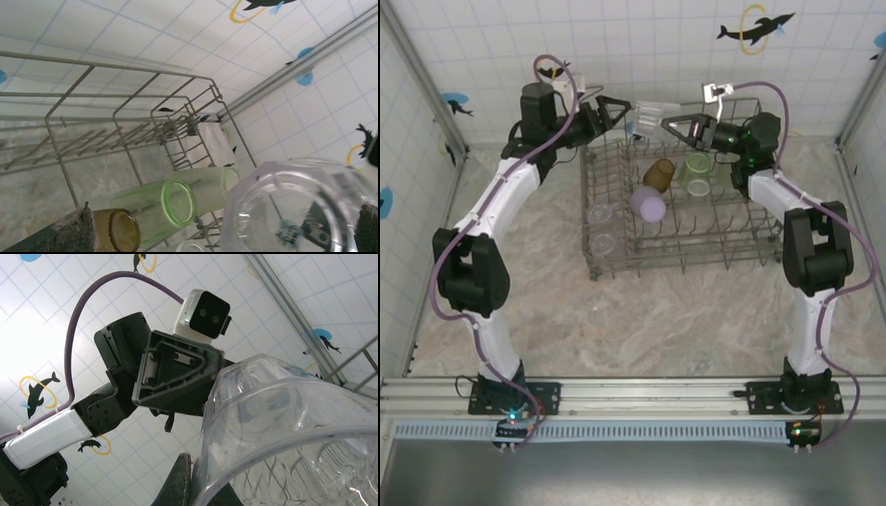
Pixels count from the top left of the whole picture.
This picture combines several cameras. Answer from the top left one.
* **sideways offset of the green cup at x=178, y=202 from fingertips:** Left by 5.9 cm.
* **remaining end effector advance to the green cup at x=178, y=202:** 19.5 cm.
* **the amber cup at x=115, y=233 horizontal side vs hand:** Left.
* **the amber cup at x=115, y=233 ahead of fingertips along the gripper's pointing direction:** 11.7 cm.
